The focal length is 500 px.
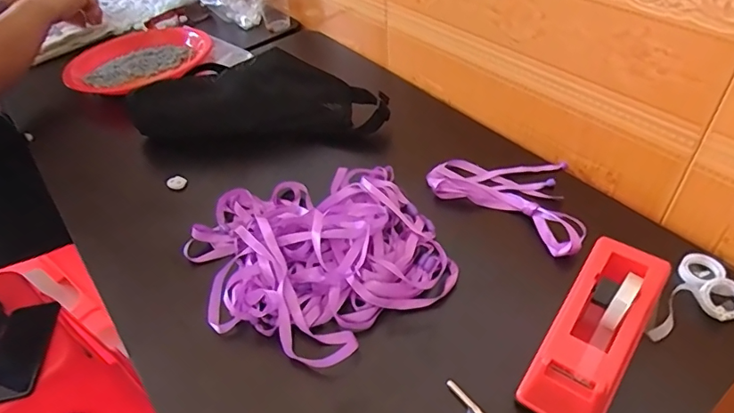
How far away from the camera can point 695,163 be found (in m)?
0.498

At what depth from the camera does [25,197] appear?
1.066m

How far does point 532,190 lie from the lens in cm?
58.0

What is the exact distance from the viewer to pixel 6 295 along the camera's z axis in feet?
3.444

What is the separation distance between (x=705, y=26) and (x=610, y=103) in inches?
5.00

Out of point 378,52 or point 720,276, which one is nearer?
point 720,276

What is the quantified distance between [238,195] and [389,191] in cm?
17.6

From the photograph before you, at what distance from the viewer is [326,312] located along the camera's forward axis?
46.5cm

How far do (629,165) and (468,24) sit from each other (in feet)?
0.857

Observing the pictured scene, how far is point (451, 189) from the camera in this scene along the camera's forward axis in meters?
0.580

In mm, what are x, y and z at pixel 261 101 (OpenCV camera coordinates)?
(-150, -149, 712)

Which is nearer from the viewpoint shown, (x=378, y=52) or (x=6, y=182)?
(x=378, y=52)

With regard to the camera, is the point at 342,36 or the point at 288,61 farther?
the point at 342,36

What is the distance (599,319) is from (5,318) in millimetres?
943

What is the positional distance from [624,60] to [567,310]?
0.269 meters

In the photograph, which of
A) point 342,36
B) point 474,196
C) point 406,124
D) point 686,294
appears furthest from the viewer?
point 342,36

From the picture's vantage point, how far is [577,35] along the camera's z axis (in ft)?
1.746

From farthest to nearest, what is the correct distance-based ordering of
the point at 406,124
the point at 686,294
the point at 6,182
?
1. the point at 6,182
2. the point at 406,124
3. the point at 686,294

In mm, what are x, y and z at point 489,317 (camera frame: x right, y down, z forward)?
(114, 103, 466)

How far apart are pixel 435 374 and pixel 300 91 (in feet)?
1.551

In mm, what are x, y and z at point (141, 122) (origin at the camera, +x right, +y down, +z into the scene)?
(-320, -119, 710)

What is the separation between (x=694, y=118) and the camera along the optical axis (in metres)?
0.476

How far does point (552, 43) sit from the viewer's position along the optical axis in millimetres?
562
